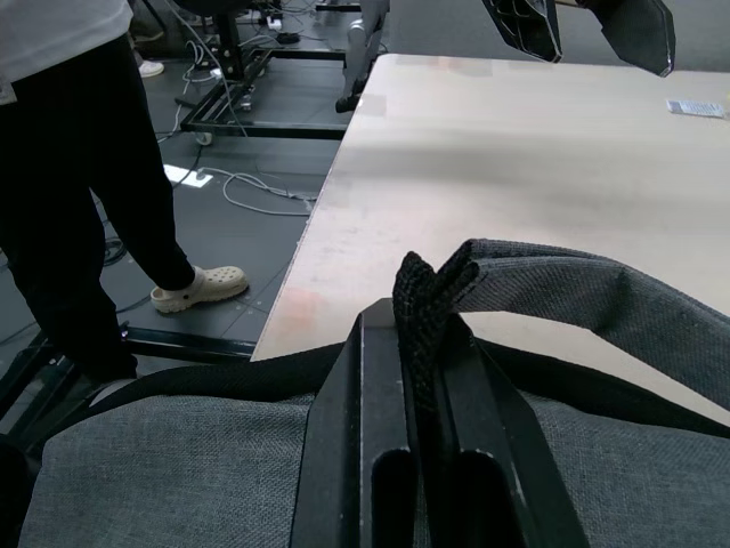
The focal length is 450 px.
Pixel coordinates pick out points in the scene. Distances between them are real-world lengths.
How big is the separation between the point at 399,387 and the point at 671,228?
1.124 feet

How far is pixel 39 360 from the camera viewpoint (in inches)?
43.03

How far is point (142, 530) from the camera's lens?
0.117m

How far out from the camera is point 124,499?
121 mm

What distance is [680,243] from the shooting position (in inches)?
12.19

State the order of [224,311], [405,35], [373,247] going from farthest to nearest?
1. [224,311]
2. [405,35]
3. [373,247]

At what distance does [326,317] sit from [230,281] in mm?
1034

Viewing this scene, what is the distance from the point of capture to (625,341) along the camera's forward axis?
0.091m

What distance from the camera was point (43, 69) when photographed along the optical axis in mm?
593

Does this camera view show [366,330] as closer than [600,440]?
Yes

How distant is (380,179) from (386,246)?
8.4 centimetres

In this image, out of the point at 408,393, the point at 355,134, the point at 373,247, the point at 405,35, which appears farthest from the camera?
the point at 405,35

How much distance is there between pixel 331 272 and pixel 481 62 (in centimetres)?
44.7

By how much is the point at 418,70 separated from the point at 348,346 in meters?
0.562

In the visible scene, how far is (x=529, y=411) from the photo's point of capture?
66mm

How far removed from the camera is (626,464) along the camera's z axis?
0.362 feet

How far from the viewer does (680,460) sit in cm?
11.1

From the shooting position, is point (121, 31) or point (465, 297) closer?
point (465, 297)

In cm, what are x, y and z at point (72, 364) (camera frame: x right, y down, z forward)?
(-71.0, 22.8, 108.0)

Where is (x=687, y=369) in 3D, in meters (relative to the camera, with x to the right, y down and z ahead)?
(0.063, 0.019, 0.086)

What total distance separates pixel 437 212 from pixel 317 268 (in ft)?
0.345

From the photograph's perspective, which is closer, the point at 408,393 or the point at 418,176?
the point at 408,393

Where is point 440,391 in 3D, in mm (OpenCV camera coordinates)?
(11, 18, 66)
